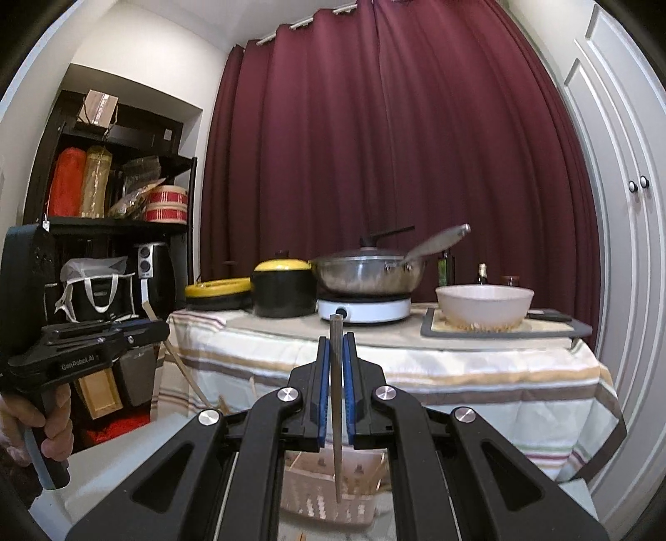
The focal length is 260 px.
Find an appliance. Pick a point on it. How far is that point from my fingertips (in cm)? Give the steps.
Where the fingertips would meet: pixel (337, 350), depth ≈ 12.9 cm
Appliance: pixel (361, 311), depth ≈ 58.4 cm
Forward = object depth - fingertip depth = 58.4 - 12.9 = 45.5 cm
Right of the fingertips ≈ 6.0 cm
Down from the fingertips ≈ 3.4 cm
Straight-line distance = √(forward² + right² + down²) = √(45.5² + 6.0² + 3.4²) = 46.0 cm
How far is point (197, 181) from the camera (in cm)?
112.6
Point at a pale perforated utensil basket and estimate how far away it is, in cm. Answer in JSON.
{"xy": [308, 485], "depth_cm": 25.9}
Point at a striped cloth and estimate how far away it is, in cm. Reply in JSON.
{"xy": [246, 367], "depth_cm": 56.8}
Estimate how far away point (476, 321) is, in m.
0.448
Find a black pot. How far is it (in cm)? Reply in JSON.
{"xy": [283, 284], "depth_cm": 73.9}
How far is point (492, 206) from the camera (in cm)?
79.6
